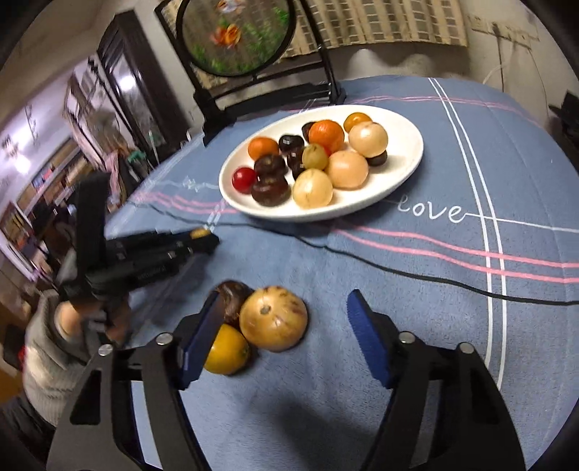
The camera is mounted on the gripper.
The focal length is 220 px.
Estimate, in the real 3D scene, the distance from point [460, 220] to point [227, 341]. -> Around 207mm
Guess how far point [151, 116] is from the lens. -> Around 1248mm
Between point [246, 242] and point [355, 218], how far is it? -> Around 112mm
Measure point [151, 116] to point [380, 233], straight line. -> Around 1766mm
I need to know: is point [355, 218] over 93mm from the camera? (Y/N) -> Y
